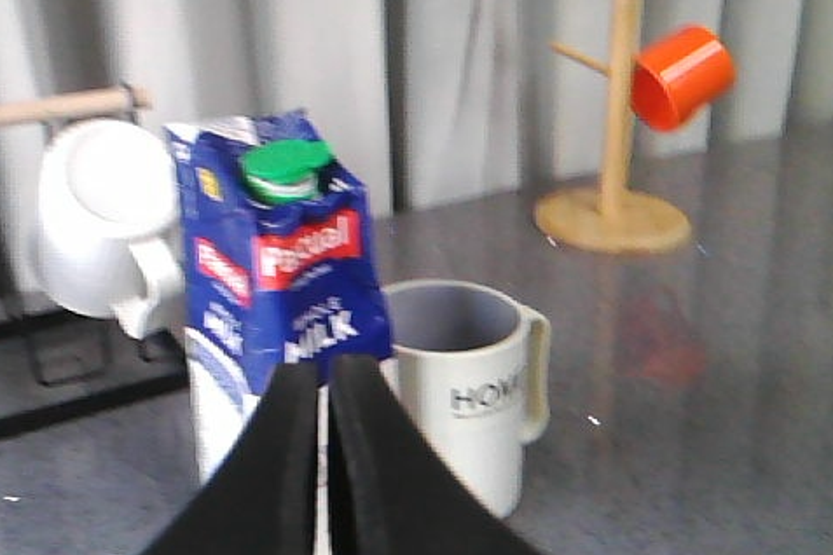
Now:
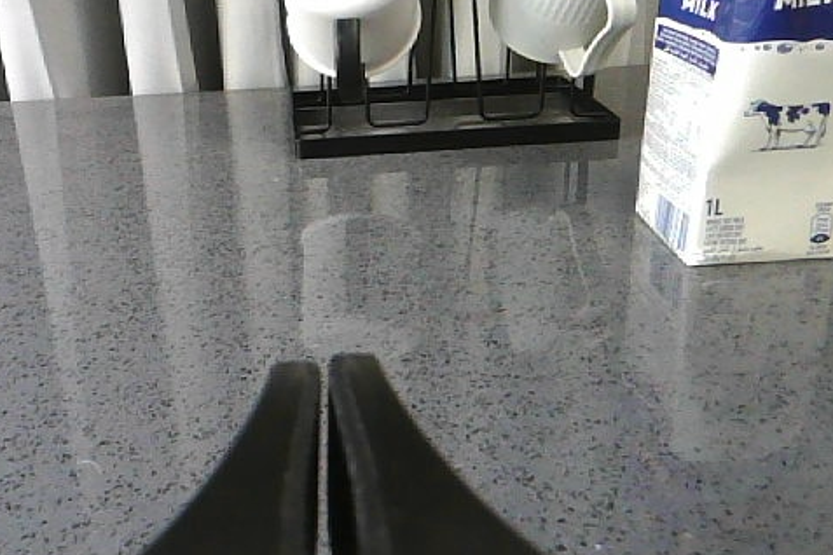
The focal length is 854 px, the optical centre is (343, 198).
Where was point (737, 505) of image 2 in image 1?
out of view
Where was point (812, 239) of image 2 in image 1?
out of view
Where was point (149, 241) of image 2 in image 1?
out of view
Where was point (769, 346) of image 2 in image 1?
out of view
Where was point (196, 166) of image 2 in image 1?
out of view
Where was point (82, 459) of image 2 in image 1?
out of view
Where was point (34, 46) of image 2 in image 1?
out of view
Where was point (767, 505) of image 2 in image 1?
out of view
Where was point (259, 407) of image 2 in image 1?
on the gripper
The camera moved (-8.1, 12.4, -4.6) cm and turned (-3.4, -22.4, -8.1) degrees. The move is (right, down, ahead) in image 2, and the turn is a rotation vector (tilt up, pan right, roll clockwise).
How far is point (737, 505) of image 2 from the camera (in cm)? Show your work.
Match in image 1: out of view, so can't triangulate
Estimated depth ~ 26.6 cm
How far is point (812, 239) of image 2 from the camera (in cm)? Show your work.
Match in image 1: out of view, so can't triangulate
Estimated depth ~ 40.8 cm
